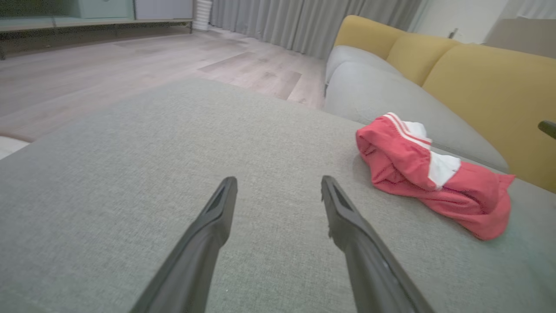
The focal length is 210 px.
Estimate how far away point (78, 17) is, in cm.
135.3
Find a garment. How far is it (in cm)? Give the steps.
Location: (390, 165)
Opposite edges: (356, 134), (510, 211)
Apparent size = sqrt((510 - 356)^2 + (211 - 134)^2) = 172 px
Physical size: about 21.9 cm
Distance from the camera = focal length * physical size / apparent size = 210 * 21.9 / 172 = 26.7 cm
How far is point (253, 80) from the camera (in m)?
1.732
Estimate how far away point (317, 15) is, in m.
3.180
